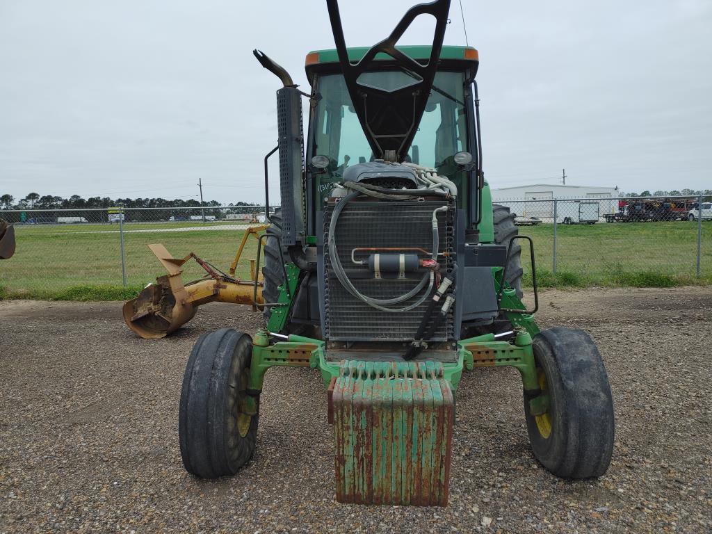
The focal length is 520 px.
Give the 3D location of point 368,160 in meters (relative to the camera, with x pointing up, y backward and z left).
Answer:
(0.91, -4.45, -0.10)

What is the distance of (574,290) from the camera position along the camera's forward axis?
943 centimetres

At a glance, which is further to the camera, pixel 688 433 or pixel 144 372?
pixel 144 372

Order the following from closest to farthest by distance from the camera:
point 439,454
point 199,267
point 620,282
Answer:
point 439,454, point 620,282, point 199,267

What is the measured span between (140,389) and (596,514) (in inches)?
151

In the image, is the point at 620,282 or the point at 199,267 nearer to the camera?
the point at 620,282

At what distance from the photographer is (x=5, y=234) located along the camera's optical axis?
6.41 m

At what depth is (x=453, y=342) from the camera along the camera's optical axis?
2.97 metres

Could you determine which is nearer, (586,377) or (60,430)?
(586,377)

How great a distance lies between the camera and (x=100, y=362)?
5.63 meters

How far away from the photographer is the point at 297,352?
10.4 feet

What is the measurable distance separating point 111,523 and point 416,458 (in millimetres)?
1638

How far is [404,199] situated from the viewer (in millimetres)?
2854

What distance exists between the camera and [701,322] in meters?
6.83

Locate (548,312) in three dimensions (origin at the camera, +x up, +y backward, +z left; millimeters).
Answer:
(-673, -7703, -2852)

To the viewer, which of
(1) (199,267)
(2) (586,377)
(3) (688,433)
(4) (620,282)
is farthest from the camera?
(1) (199,267)

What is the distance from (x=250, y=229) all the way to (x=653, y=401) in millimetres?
4625

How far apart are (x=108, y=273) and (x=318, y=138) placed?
346 inches

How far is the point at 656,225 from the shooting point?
1465cm

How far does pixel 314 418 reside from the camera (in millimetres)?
3979

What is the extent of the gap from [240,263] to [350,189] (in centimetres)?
1101

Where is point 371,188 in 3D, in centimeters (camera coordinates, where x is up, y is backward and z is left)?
(43, -283, -8)

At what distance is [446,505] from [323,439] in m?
1.42
